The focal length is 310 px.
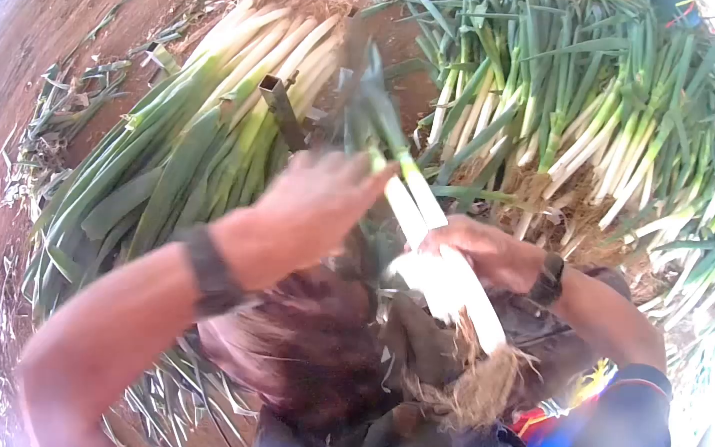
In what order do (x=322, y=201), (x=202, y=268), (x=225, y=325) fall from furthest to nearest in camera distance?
(x=225, y=325)
(x=322, y=201)
(x=202, y=268)

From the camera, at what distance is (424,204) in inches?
15.50

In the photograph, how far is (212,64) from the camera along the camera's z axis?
1.488 feet

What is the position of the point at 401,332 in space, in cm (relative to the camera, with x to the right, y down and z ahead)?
(7.4, 18.1, 48.3)

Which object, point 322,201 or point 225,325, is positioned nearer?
point 322,201

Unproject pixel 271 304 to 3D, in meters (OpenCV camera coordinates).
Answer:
(-0.097, 0.093, 0.333)

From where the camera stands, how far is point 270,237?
0.217 metres

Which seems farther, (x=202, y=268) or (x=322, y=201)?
(x=322, y=201)

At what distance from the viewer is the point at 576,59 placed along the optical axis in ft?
1.914

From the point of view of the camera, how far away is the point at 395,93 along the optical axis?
0.892 m

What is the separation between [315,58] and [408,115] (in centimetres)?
42.3

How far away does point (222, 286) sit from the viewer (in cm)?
19.0

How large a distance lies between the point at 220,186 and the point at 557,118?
770mm

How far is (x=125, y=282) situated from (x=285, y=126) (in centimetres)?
42.8

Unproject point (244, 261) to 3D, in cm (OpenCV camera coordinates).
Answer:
(-7.7, 2.6, 19.9)

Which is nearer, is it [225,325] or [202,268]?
[202,268]

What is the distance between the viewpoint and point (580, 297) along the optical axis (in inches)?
10.85

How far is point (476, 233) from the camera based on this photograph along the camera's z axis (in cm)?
31.3

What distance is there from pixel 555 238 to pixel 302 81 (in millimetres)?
720

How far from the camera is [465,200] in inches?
30.12

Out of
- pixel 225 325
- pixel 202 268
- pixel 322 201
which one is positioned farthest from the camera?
pixel 225 325

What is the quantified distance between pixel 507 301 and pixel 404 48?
2.834 ft

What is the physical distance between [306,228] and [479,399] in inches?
8.56
